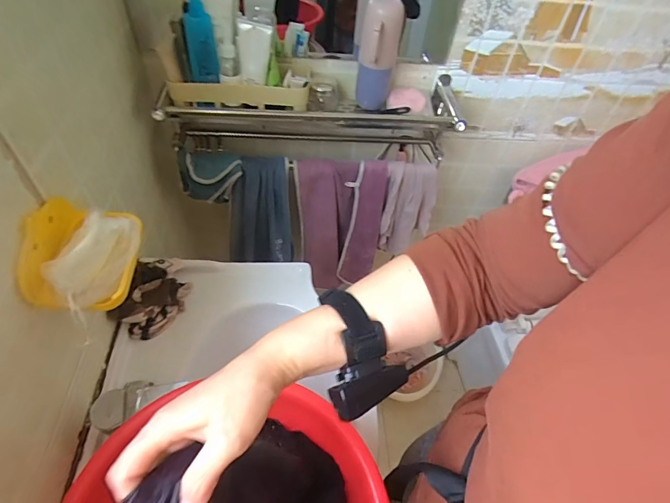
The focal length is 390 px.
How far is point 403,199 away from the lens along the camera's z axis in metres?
0.886

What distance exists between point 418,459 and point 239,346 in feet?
1.141

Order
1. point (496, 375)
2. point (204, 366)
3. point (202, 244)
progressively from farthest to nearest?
point (202, 244), point (496, 375), point (204, 366)

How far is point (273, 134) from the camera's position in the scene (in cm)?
81.9

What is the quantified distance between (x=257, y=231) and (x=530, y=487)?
2.489 feet

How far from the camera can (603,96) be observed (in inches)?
33.61

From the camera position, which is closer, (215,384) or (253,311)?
(215,384)

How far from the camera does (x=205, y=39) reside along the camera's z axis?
2.134 ft

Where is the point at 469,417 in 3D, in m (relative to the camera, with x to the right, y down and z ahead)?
(0.139, 0.172, 0.403)

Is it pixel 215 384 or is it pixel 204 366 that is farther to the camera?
pixel 204 366

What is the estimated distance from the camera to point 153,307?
2.099 feet

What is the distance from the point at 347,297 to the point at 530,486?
0.589 feet

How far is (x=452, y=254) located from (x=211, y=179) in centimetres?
60.0

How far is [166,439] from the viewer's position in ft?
0.882

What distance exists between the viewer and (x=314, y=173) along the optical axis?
82.5cm

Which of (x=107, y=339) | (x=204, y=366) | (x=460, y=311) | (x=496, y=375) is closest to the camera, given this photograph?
(x=460, y=311)

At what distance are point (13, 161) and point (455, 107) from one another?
2.523ft

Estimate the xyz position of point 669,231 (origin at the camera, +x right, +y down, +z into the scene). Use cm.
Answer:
(16.5, -1.0, 19.3)

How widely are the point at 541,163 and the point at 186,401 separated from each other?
0.941 meters

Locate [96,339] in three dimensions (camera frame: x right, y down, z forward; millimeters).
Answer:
(-361, 133, 591)

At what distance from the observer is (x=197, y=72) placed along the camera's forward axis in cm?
68.5

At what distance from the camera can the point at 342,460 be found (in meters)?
0.492

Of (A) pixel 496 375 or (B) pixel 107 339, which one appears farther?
(A) pixel 496 375
